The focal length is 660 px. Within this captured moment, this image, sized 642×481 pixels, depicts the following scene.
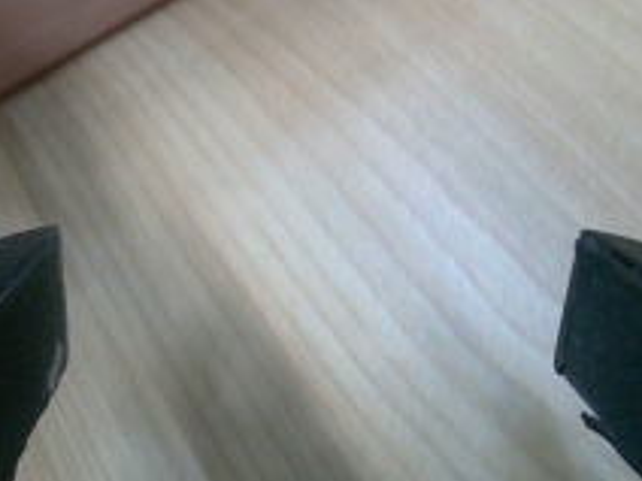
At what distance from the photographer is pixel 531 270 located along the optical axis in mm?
135

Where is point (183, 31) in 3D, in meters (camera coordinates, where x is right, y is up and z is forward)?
(-0.039, 0.059, 0.182)

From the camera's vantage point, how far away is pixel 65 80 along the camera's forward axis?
179 millimetres

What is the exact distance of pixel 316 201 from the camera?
0.15 meters

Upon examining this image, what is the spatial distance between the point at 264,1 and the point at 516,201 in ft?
0.30

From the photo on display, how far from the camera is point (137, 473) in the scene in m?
0.12

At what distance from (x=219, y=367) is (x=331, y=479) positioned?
31 millimetres

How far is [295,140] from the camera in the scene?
0.16 m

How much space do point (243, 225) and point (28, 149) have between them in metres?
0.07

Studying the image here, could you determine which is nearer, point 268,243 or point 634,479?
point 634,479

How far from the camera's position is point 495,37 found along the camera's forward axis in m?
0.17

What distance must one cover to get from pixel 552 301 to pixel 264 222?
2.40 inches

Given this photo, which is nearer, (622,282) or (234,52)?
(622,282)

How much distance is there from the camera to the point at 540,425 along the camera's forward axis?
4.72 inches

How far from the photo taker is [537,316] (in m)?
0.13

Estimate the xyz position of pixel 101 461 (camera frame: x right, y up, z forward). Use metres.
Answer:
(-0.043, -0.043, 0.125)

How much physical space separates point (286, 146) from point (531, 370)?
7.3 centimetres

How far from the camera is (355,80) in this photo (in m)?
0.17

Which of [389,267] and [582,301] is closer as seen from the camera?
[582,301]

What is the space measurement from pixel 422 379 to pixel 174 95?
9.7cm

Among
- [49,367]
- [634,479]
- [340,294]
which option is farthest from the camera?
[340,294]

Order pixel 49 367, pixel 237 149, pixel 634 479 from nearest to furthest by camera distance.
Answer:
pixel 49 367 < pixel 634 479 < pixel 237 149

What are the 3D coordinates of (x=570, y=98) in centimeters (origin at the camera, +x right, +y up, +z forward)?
(5.5, 3.2, 15.4)
